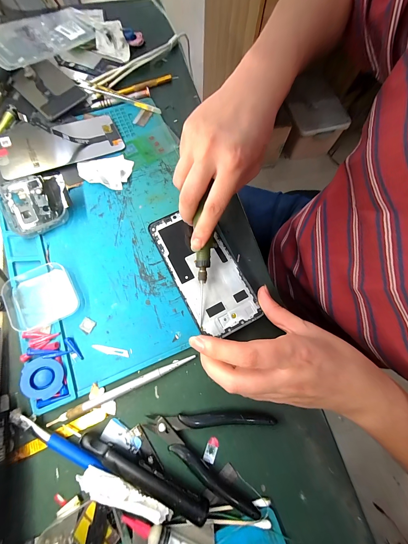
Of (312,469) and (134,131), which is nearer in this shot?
(312,469)

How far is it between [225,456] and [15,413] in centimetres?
20.0

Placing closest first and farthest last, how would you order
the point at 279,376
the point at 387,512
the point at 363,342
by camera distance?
the point at 279,376 < the point at 363,342 < the point at 387,512

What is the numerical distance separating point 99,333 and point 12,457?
0.405 ft

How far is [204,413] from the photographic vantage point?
0.219 meters

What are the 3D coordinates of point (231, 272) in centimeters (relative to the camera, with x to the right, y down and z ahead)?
(3.2, 0.1, 26.2)

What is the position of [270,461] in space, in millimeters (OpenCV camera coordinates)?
(63, 179, 213)

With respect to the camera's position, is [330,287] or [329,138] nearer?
[330,287]

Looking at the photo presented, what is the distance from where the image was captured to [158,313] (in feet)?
0.826

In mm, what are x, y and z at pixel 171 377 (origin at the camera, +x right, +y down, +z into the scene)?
(-34, 109, 233)

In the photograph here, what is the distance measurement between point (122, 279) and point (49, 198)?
137mm

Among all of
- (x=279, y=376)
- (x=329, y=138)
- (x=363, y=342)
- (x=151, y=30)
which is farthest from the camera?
(x=329, y=138)

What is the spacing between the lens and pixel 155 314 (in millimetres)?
251

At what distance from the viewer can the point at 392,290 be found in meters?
0.223

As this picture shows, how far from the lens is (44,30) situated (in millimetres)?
366

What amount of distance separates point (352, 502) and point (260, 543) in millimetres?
89

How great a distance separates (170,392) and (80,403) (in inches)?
3.41

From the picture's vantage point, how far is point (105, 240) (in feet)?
0.919

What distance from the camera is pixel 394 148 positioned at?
0.221m

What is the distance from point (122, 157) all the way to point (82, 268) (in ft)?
0.550

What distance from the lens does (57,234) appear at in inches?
10.92

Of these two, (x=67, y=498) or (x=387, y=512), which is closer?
(x=67, y=498)

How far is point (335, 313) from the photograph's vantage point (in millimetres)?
293
